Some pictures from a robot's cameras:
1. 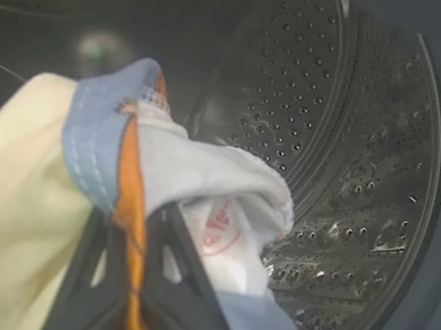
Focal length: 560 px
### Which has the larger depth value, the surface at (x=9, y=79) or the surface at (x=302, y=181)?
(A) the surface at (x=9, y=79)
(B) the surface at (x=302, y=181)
(B) the surface at (x=302, y=181)

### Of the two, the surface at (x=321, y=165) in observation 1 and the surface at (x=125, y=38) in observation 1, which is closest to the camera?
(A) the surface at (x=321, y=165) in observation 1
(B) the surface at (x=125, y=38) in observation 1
(B) the surface at (x=125, y=38) in observation 1

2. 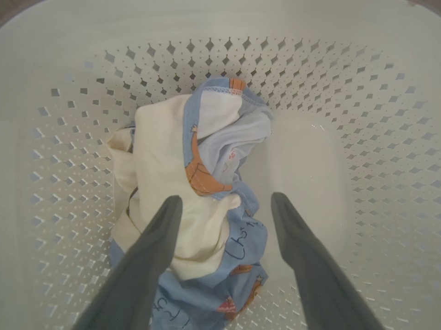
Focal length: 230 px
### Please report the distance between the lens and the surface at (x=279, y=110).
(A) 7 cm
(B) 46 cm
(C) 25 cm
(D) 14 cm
(C) 25 cm

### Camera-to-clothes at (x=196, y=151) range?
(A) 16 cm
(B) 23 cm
(A) 16 cm

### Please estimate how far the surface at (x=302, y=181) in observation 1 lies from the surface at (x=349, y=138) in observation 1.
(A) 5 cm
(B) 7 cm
(B) 7 cm

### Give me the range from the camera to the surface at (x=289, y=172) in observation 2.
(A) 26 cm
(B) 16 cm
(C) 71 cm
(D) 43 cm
(A) 26 cm

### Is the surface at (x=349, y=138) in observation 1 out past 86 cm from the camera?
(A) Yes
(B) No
(B) No

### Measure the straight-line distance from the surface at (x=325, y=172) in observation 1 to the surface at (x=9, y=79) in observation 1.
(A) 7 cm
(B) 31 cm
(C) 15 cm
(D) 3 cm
(B) 31 cm

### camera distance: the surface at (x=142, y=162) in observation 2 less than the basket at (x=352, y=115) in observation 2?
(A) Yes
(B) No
(A) Yes

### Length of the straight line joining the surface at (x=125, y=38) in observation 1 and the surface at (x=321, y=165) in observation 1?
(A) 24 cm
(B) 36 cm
(A) 24 cm

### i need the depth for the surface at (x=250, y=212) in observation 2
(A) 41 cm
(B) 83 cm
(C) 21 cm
(C) 21 cm

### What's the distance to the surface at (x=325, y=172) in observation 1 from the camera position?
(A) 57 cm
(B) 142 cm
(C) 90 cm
(A) 57 cm

